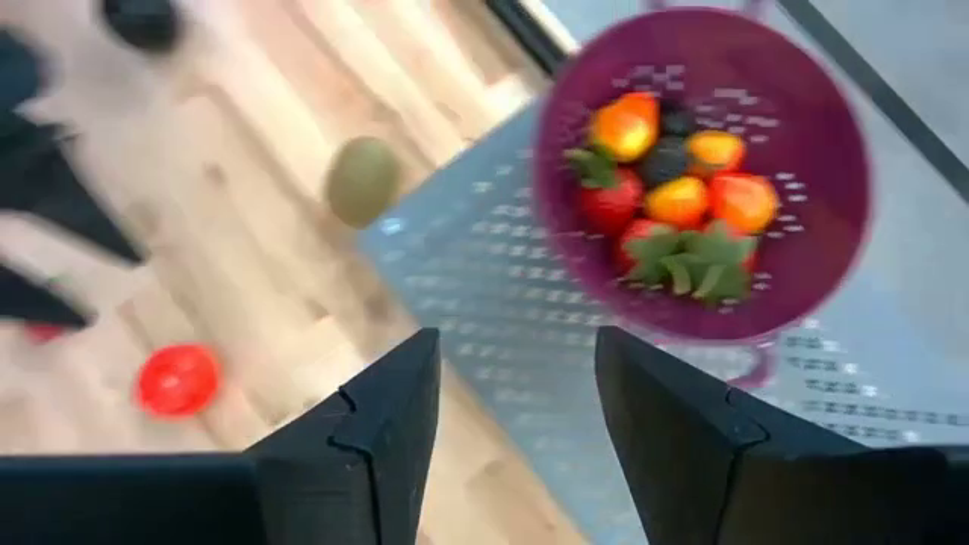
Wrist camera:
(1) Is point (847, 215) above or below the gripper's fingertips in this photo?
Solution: above
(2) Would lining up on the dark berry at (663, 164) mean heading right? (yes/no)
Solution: yes
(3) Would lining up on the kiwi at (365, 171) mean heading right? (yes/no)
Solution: no
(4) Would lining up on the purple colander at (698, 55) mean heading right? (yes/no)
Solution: yes
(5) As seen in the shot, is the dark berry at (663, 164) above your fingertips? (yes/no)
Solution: yes
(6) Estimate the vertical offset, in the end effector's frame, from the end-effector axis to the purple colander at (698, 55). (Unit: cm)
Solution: up 6.9
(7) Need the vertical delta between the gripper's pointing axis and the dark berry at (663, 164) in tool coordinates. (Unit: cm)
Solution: up 1.8
